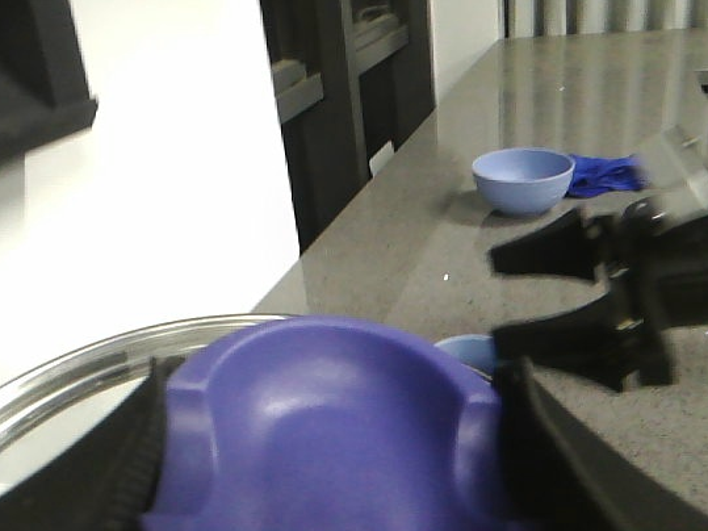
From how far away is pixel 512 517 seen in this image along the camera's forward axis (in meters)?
0.104

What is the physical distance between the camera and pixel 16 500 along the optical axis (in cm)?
7.0

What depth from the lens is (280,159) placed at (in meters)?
0.847

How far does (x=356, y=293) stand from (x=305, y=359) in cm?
69.4

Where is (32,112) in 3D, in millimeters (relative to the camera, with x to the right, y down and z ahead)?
(-201, -95, 399)

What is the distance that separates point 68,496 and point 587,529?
0.068m

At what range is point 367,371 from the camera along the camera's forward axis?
0.395ft

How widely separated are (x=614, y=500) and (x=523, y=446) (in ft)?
0.071

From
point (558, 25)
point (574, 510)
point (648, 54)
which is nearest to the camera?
point (574, 510)

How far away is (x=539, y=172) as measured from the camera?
0.993m

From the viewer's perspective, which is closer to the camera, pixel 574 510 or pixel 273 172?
pixel 574 510

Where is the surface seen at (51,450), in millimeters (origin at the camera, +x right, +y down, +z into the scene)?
(-37, 22, 81)

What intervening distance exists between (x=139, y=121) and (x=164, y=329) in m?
0.344

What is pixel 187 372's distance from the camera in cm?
11.6

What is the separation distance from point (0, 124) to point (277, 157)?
47.5 cm

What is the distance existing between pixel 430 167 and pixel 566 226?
78.5cm

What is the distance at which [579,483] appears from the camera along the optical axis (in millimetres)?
93

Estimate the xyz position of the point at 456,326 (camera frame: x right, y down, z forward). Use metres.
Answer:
(0.115, 0.068, 0.735)

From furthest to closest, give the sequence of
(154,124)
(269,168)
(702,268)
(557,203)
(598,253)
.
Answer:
(557,203), (269,168), (154,124), (598,253), (702,268)

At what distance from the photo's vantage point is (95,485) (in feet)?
0.281

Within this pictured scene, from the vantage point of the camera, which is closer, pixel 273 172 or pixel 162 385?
pixel 162 385

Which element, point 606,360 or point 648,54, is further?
point 648,54

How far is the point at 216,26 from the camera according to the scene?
2.231 ft
